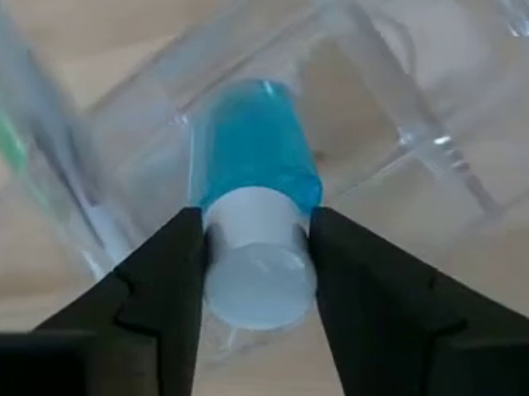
Prompt: my fingertips and the blue tube located at (255, 169): how far apart, in centimeters?
Response: 1.2 cm.

